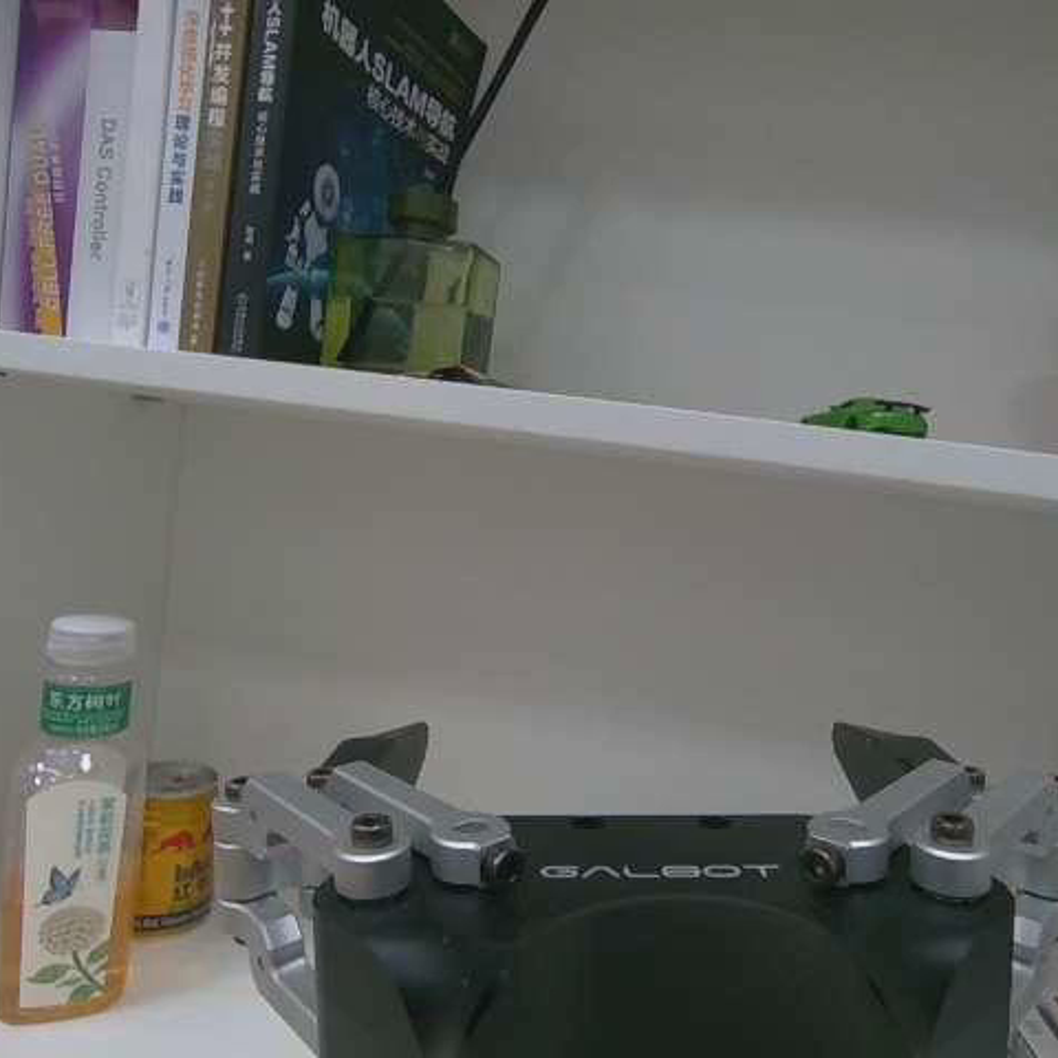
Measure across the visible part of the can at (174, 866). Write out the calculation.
True size ≈ 10.1 cm
Edges: (171, 928), (181, 761)
Apparent size = √((181 - 171)² + (928 - 761)²) = 167 px
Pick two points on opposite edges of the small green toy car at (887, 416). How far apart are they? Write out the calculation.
True size ≈ 4.9 cm
Edges: (829, 409), (927, 421)
Apparent size = √((927 - 829)² + (421 - 409)²) = 99 px
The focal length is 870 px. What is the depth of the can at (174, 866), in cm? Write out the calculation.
Depth = focal length · true size / apparent size = 870 · 10.1 / 167 = 52.6 cm
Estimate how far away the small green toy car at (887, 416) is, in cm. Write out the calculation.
Depth = focal length · true size / apparent size = 870 · 4.9 / 99 = 43.1 cm
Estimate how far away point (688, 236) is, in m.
0.597
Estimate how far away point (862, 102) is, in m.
0.575
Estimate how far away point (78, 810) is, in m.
0.432
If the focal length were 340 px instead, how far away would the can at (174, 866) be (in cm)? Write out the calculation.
Depth = focal length · true size / apparent size = 340 · 10.1 / 167 = 20.6 cm
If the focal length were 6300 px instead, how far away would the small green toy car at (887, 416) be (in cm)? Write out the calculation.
Depth = focal length · true size / apparent size = 6300 · 4.9 / 99 = 311.8 cm
